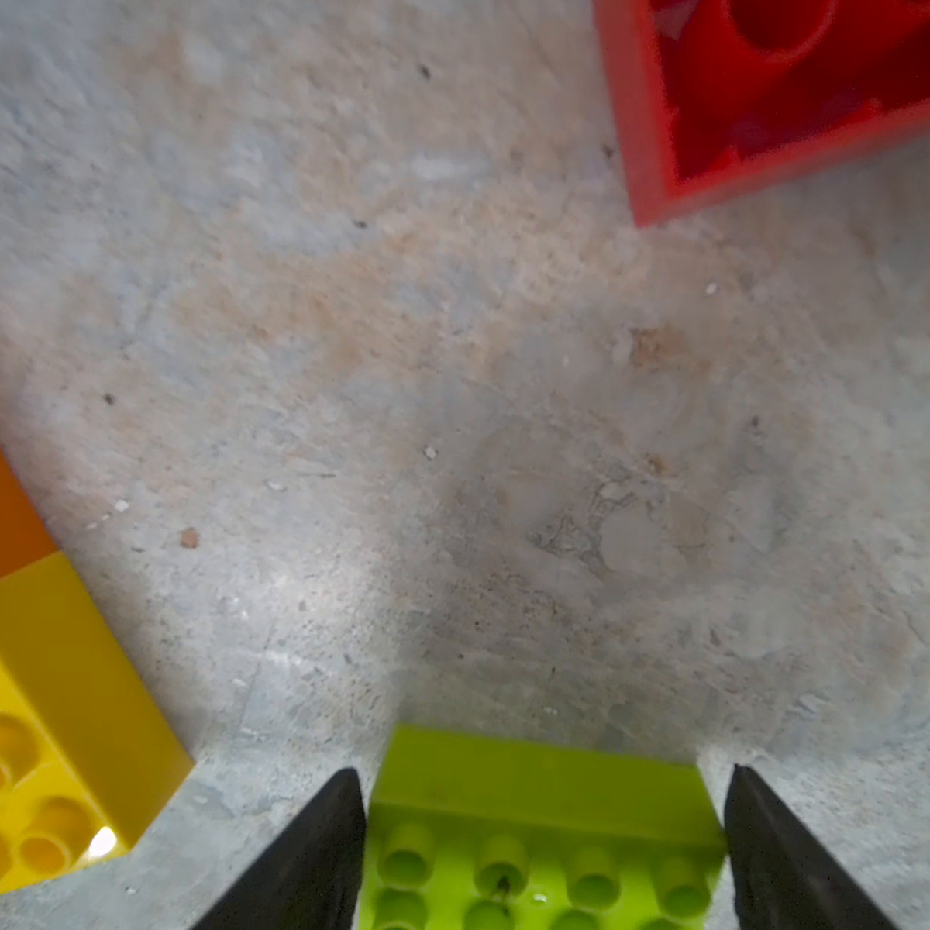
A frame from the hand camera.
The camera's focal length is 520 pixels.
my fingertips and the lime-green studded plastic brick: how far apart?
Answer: about 0.3 inches
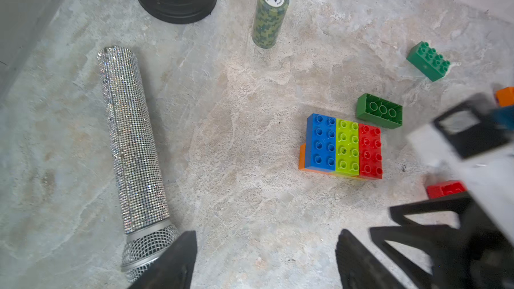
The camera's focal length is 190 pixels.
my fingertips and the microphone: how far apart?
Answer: about 6.6 inches
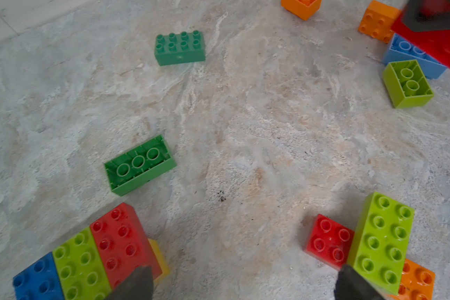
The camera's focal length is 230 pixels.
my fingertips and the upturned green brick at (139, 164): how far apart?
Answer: about 7.2 inches
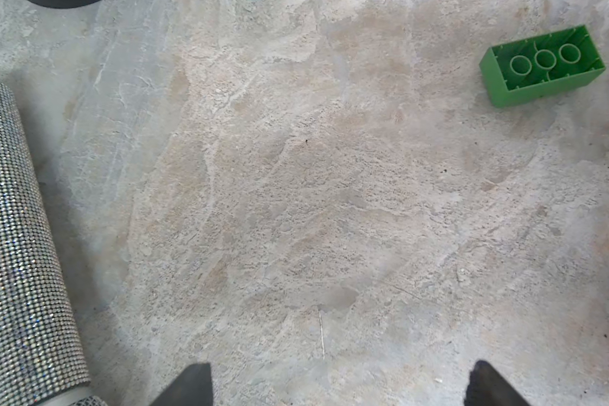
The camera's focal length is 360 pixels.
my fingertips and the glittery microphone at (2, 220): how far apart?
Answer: about 7.9 inches
